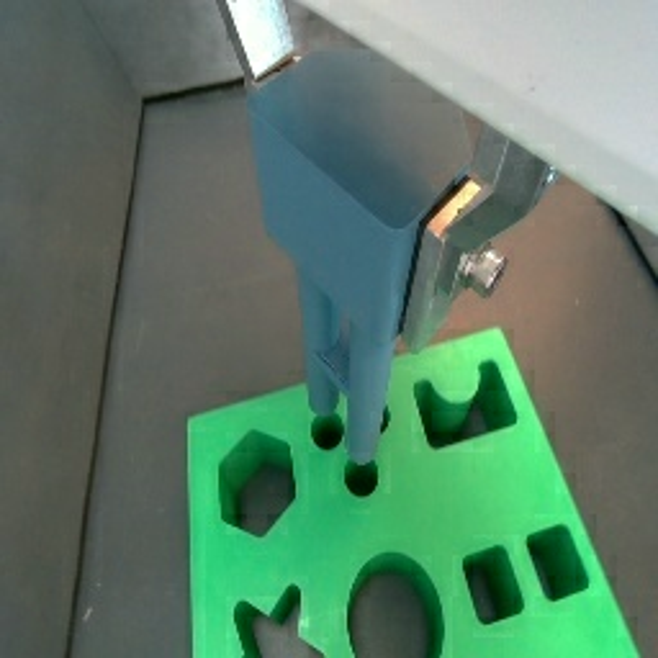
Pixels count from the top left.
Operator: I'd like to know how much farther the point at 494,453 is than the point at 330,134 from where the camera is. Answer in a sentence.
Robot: Taking the point at 330,134 as the reference, the point at 494,453 is farther away by 129 millimeters.
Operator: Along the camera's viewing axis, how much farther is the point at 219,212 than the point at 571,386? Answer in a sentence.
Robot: The extra depth of the point at 219,212 over the point at 571,386 is 110 millimeters.
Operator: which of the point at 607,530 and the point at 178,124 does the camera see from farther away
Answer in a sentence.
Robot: Of the point at 607,530 and the point at 178,124, the camera is farther from the point at 178,124.
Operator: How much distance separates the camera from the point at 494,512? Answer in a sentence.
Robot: Looking through the camera, the point at 494,512 is about 240 millimeters away.
